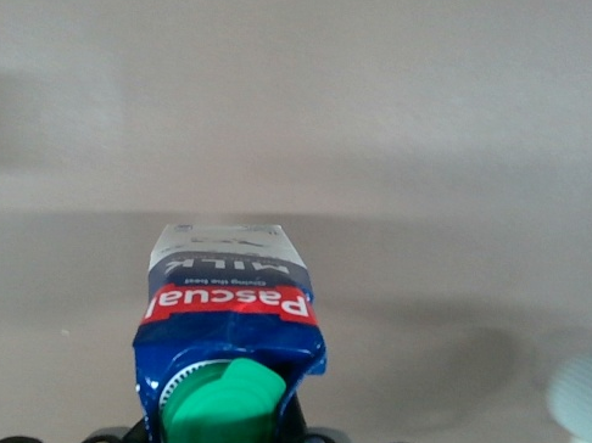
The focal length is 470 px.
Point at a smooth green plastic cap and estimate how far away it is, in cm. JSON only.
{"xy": [217, 413], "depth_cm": 11.4}
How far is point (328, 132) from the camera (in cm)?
39.2
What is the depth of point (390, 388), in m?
0.452
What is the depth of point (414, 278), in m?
0.429
